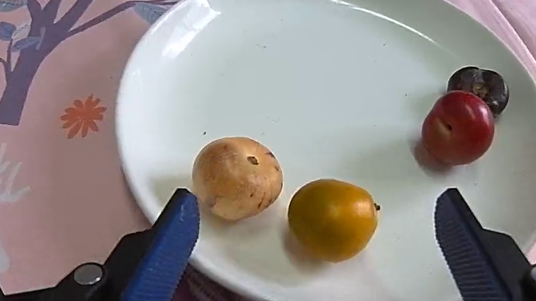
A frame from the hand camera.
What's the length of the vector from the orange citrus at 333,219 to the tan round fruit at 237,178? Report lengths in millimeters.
Approximately 43mm
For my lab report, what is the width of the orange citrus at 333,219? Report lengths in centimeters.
Approximately 3.8cm
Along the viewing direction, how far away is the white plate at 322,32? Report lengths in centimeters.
Approximately 29.0cm
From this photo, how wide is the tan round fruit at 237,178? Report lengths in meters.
Approximately 0.040m
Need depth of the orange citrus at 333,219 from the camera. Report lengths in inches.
Approximately 6.1in
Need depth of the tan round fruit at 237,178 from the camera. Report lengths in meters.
Approximately 0.160m
